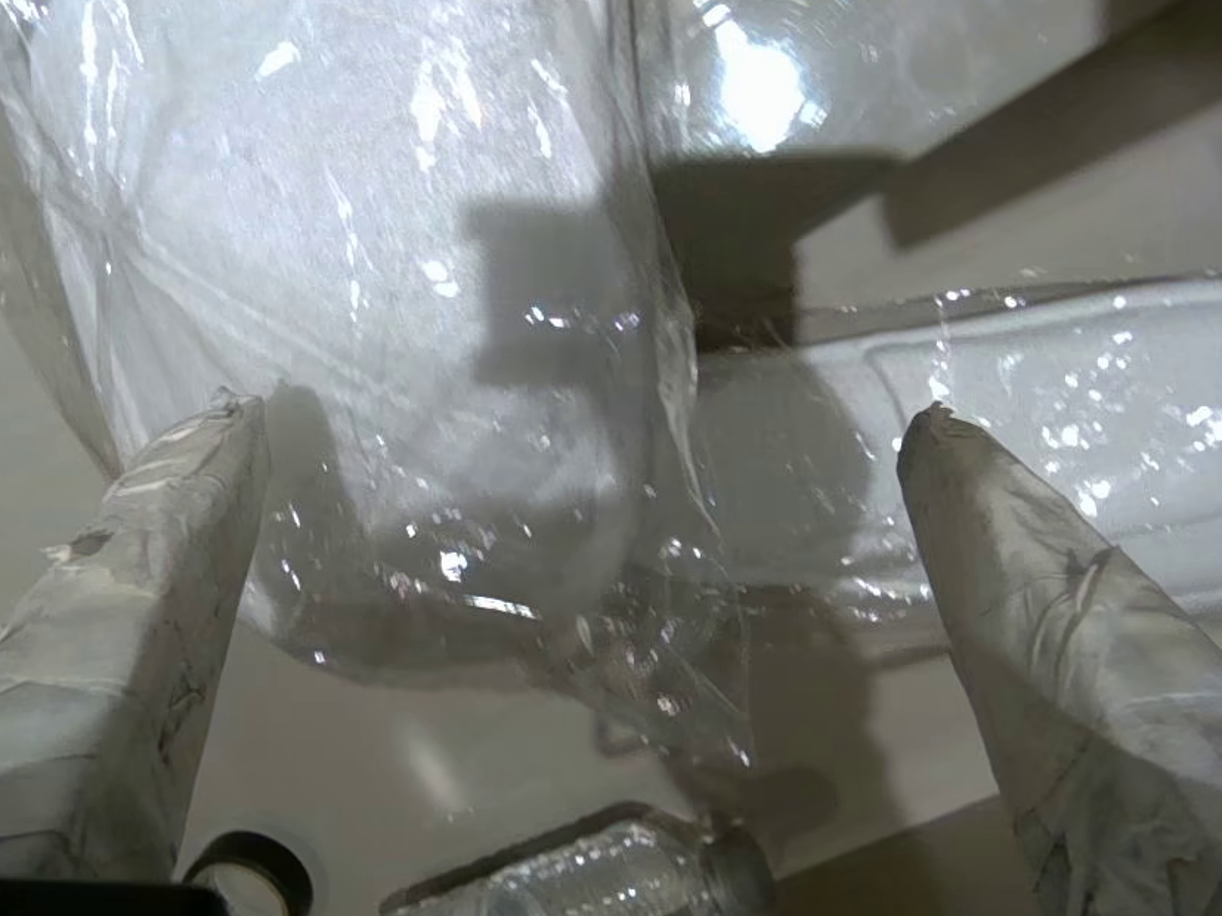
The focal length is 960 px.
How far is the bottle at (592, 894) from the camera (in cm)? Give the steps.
Physical size ≈ 14.6 cm
Edges: (441, 894), (772, 894)
Apparent size = 772 - 441 = 331 px
Distance = focal length * physical size / apparent size = 960 * 14.6 / 331 = 42.3 cm
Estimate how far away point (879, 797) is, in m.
0.40
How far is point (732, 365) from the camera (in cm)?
33.5
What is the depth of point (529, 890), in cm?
41.2
